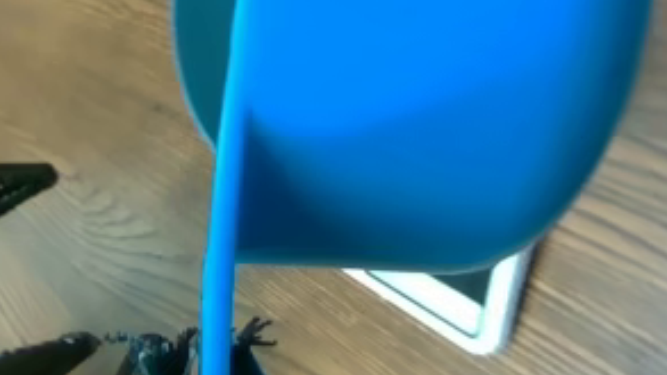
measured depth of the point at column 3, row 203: 38.1 cm
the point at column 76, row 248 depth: 62.5 cm
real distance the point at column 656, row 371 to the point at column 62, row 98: 52.0 cm
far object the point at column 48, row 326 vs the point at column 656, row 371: the point at column 48, row 326
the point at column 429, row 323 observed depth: 34.8 cm
